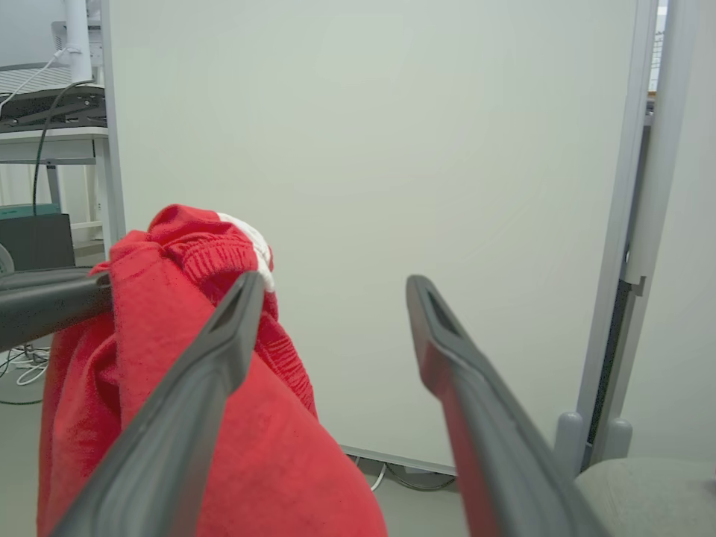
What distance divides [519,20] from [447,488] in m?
0.89

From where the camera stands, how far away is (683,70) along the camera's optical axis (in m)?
0.53

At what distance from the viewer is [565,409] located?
26.94 inches

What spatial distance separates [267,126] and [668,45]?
2.120ft

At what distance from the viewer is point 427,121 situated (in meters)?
0.62

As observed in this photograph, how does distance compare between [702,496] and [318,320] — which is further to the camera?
[318,320]

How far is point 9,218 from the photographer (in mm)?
1506

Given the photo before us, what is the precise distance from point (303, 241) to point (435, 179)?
0.28m

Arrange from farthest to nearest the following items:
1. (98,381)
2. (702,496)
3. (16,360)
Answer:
(16,360) > (702,496) > (98,381)

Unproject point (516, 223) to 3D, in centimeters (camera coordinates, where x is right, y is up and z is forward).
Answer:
(26.5, 7.6, 62.9)

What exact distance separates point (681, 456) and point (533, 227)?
1.629 ft

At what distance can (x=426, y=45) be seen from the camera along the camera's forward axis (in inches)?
23.43

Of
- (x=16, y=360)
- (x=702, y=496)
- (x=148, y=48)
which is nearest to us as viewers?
(x=702, y=496)

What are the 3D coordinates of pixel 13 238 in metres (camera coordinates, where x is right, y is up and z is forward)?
(-1.566, 0.138, 1.528)

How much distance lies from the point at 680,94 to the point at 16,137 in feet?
4.83

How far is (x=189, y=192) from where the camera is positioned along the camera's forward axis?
29.59 inches

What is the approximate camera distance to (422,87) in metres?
0.61

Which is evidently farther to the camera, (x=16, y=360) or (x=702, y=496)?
(x=16, y=360)

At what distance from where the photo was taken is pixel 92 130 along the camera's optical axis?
0.83m

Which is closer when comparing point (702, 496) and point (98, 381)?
point (98, 381)

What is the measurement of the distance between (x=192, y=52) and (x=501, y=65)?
1.860ft

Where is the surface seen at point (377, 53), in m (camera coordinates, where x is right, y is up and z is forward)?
(0.031, 0.364, 0.614)

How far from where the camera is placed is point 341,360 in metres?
0.76
